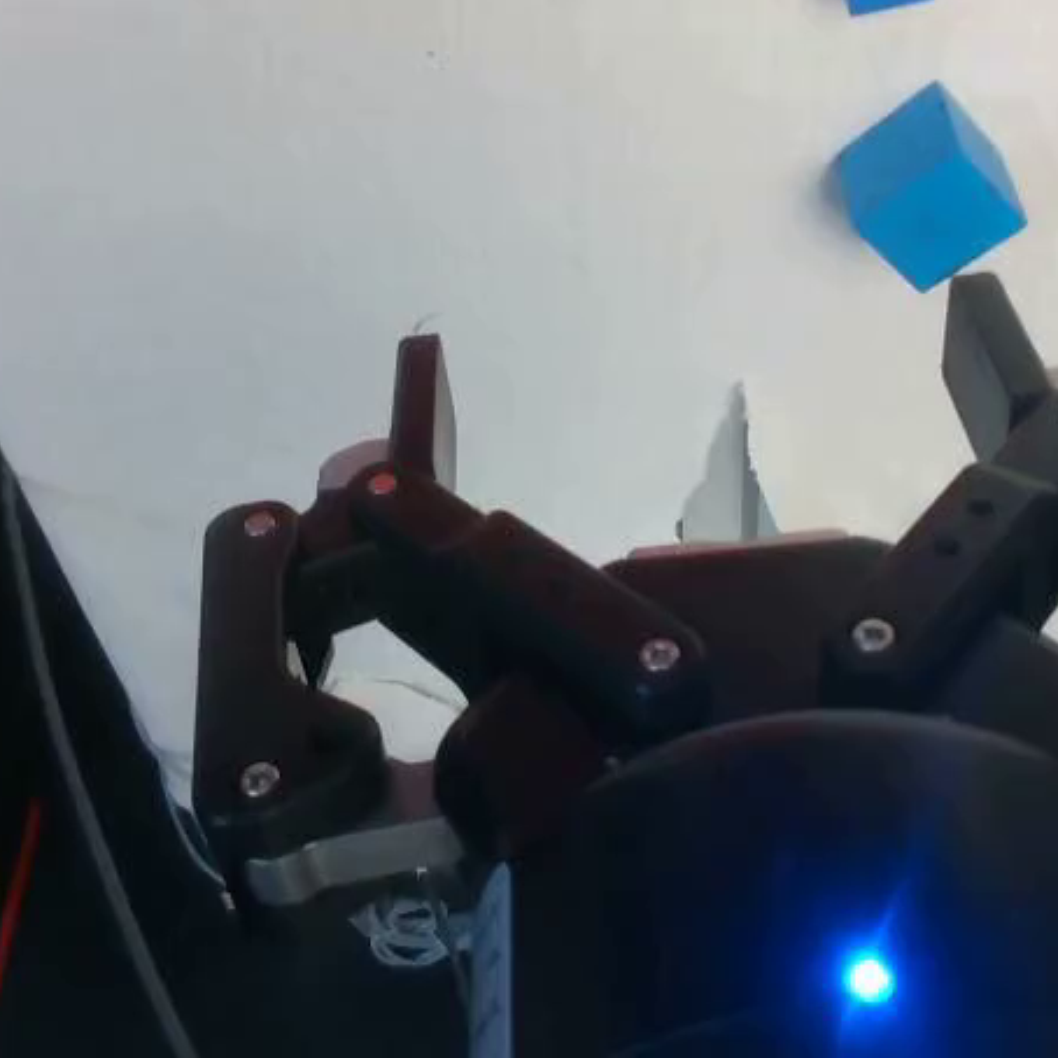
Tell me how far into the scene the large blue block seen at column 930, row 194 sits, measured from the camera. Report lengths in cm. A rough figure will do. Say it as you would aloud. Fifty-four centimetres
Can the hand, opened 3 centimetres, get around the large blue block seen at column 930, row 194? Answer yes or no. No
